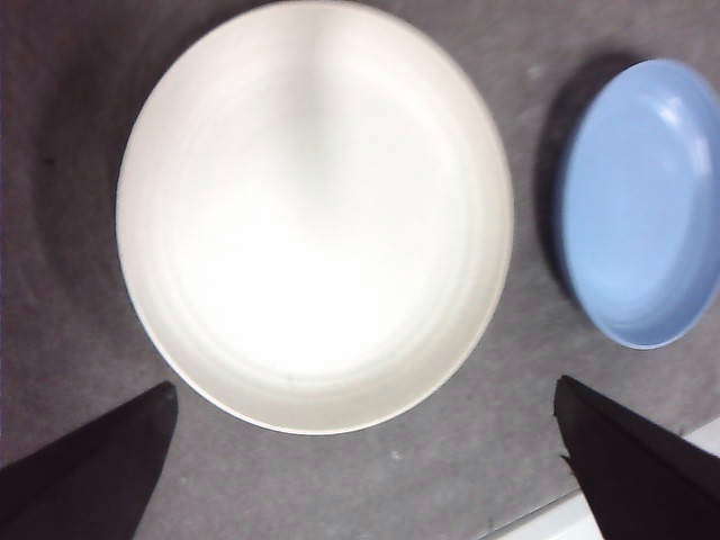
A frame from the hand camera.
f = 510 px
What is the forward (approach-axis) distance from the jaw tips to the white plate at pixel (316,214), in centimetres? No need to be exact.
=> 15 centimetres or so.
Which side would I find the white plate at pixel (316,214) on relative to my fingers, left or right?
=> Left!
